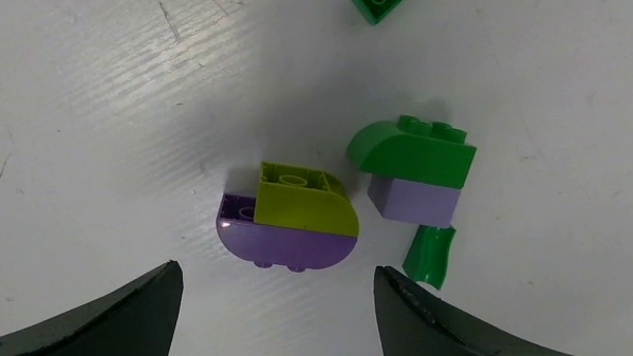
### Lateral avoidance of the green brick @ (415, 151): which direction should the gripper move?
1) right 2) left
2

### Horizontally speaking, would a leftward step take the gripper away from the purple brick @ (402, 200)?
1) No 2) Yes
2

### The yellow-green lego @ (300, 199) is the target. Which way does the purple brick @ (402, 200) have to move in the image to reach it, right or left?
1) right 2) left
2

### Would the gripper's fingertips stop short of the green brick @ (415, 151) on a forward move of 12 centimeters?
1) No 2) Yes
1

